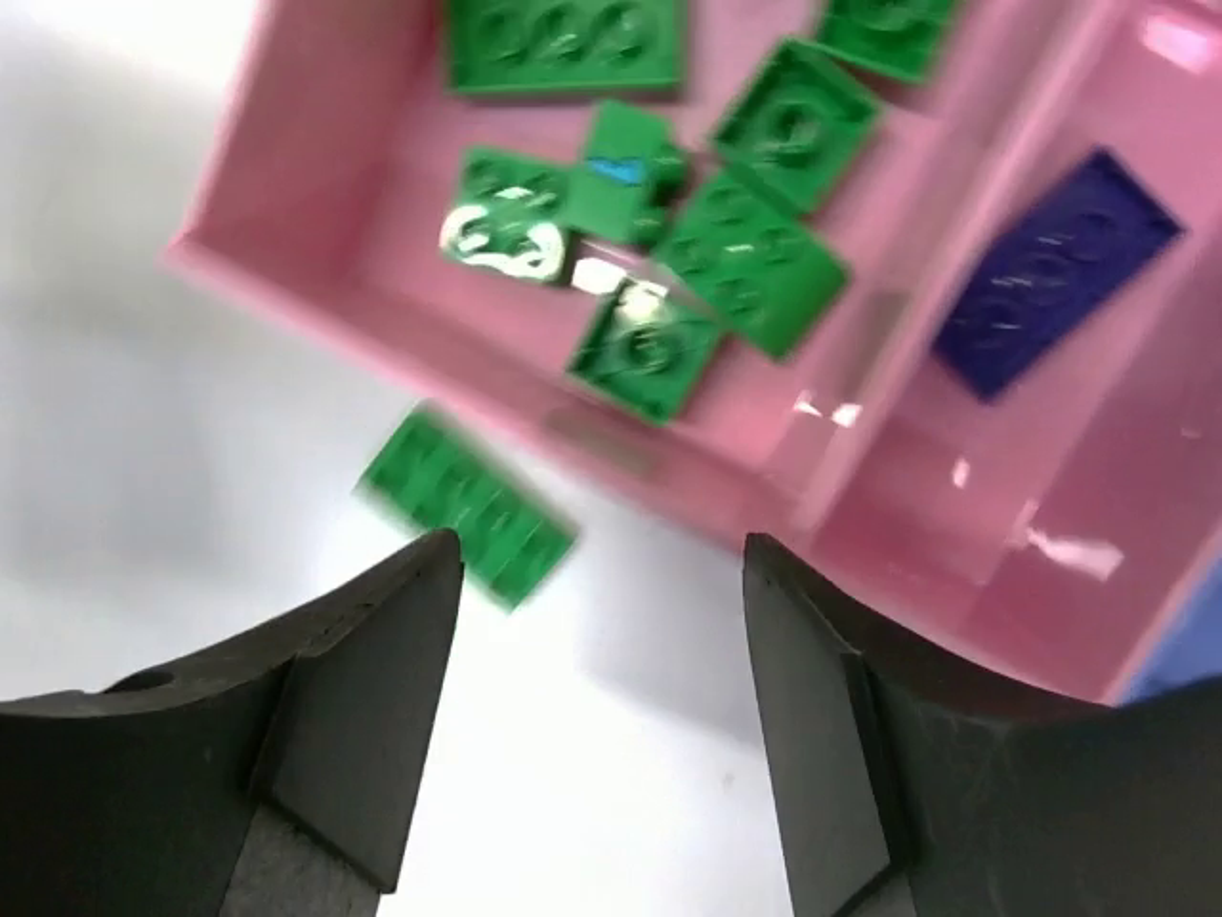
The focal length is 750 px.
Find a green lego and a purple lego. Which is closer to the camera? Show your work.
Green lego: at (464, 501), depth: about 22.6 cm
Purple lego: at (1047, 272), depth: about 19.4 cm
Compare the depths: 19.4 < 22.6
Closer: purple lego
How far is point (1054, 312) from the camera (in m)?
0.196
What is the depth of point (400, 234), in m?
0.223
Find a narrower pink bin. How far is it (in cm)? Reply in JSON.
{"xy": [957, 516], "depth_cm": 21.6}
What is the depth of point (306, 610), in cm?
10.0
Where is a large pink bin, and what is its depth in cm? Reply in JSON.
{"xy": [306, 230], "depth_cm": 20.1}
